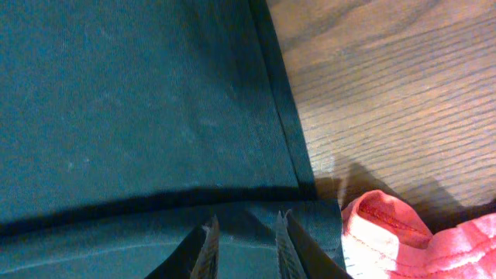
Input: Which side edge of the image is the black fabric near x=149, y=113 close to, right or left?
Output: left
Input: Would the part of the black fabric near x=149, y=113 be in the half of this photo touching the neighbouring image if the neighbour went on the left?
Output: yes
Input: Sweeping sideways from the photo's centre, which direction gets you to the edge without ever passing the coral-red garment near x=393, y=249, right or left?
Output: left
